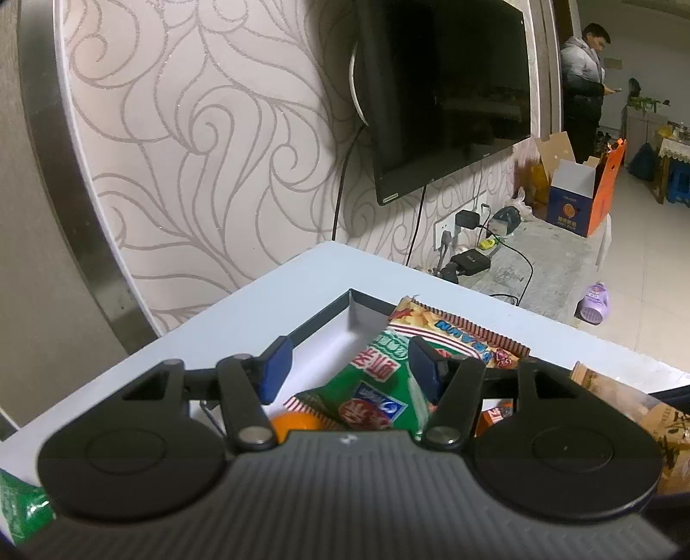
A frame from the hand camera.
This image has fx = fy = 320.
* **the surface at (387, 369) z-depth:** 0.178m
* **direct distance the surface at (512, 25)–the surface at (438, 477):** 1.281m
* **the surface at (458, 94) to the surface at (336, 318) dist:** 0.650m
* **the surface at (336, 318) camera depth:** 0.293m
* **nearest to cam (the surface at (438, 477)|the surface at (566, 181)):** The surface at (438, 477)
